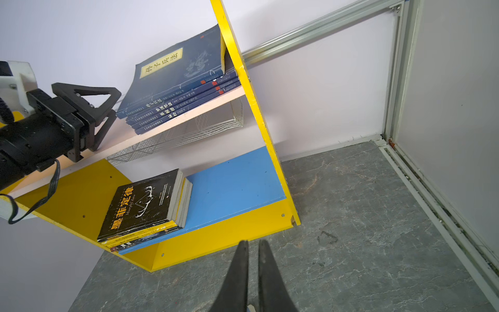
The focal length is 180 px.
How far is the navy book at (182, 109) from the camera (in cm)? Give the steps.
True size: about 18.3 cm
Endpoints: (136, 133), (240, 81)
Size in pixels = sqrt((240 - 136)^2 + (133 - 81)^2) = 116 px
Depth = focal length * true size / size in pixels = 180 * 18.3 / 116 = 28.4 cm
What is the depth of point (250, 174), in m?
0.509
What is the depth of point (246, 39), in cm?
47.4
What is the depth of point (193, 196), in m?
0.534
